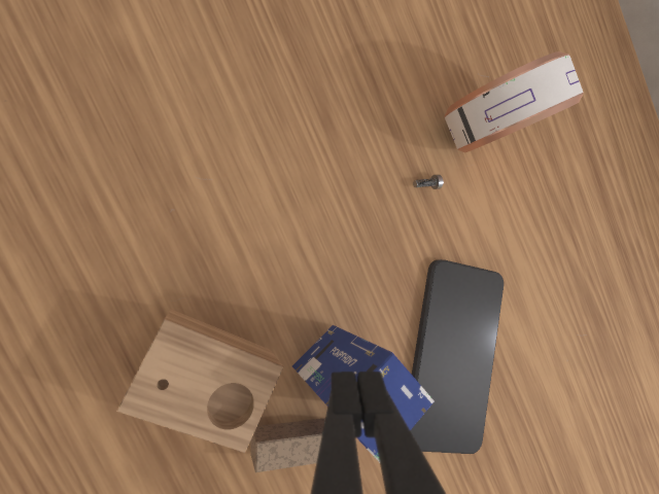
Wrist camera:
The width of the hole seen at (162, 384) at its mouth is 5 mm.
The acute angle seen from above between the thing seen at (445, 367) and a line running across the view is 79°.
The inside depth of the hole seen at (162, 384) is 6 mm.
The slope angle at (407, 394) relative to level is 0°.
